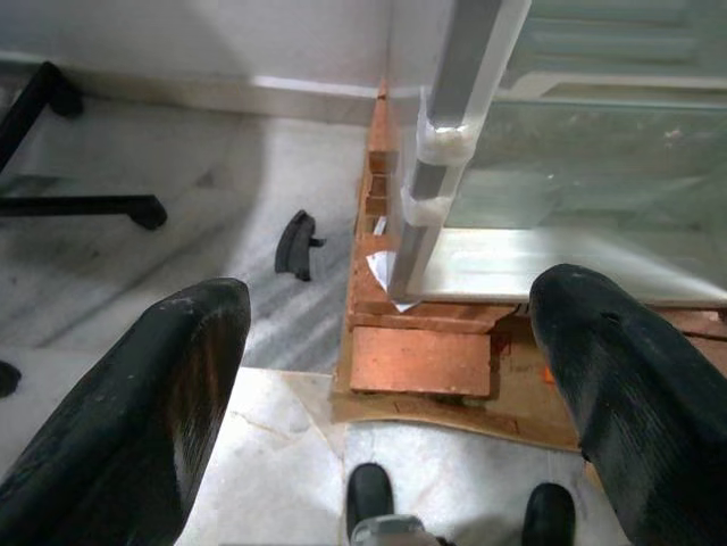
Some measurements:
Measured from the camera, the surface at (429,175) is 29 centimetres away.
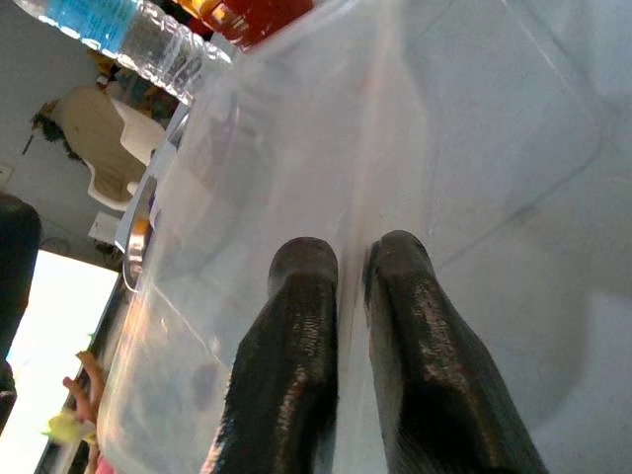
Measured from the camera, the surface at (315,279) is 8 centimetres away.
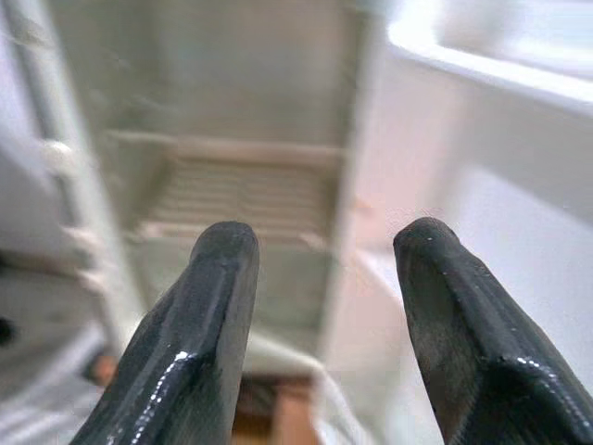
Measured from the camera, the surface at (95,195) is 50 centimetres away.
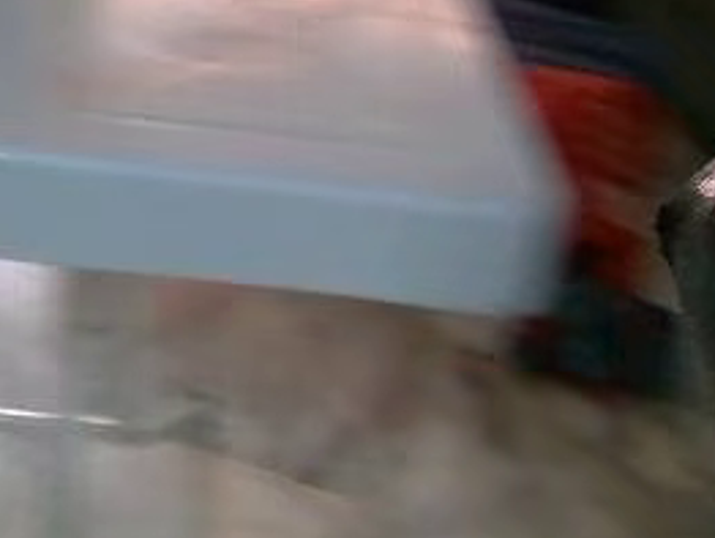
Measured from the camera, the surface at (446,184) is 35 centimetres away.
